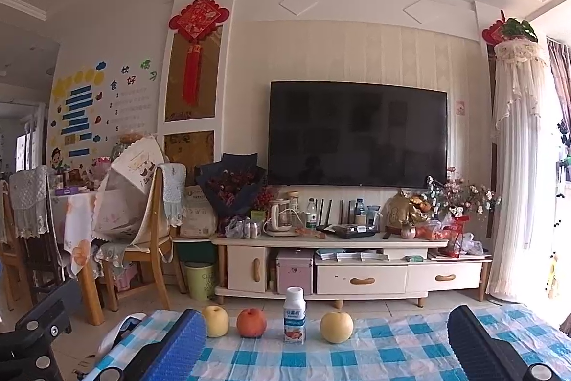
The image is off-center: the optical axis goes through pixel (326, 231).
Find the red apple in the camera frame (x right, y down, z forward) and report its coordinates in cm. (-19.0, 23.6, 69.8)
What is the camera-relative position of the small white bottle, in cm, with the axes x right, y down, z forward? (-8.1, 20.7, 68.1)
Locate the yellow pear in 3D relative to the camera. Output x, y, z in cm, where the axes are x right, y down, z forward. (1.6, 23.9, 68.7)
